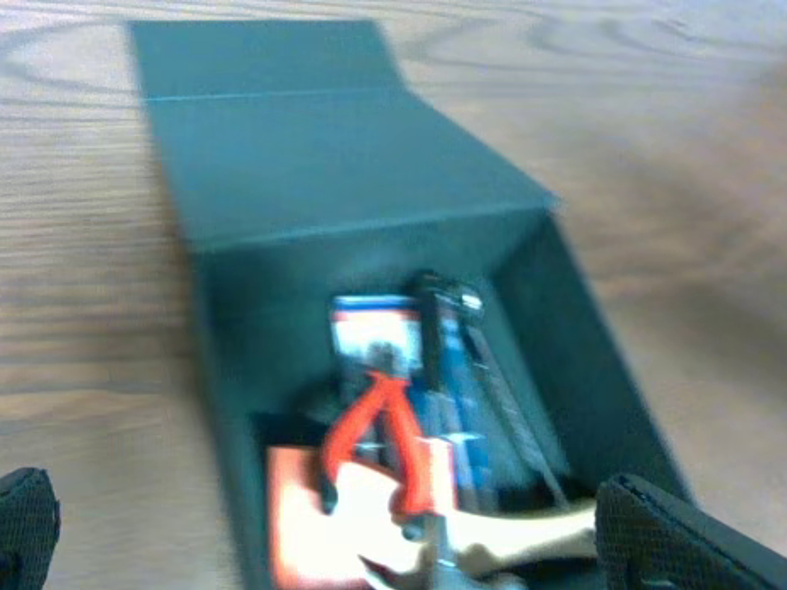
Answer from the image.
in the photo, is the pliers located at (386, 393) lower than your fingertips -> No.
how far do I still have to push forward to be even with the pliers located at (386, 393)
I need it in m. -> Something like 0.157 m.
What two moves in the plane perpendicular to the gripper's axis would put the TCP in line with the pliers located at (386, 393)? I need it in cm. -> It's 2.9 cm to the right and 8.7 cm down in the gripper's frame.
